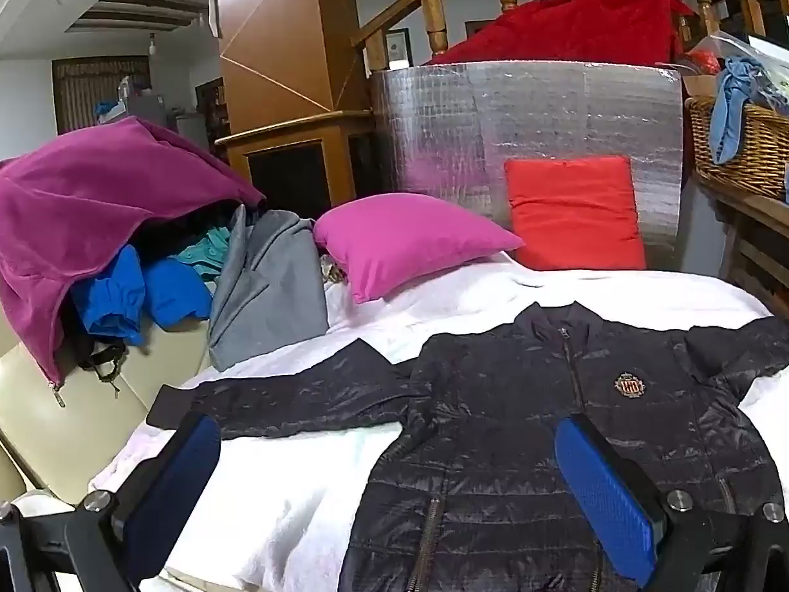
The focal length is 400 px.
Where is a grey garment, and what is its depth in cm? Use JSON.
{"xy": [269, 297], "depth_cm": 82.4}
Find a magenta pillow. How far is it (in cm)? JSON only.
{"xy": [401, 236], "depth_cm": 78.2}
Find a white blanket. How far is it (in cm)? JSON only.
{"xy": [273, 518], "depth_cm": 39.9}
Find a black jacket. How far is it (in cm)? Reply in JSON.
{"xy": [480, 580], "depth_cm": 28.9}
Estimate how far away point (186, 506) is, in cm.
8.4
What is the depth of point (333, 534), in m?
0.384
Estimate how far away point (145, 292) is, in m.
0.584
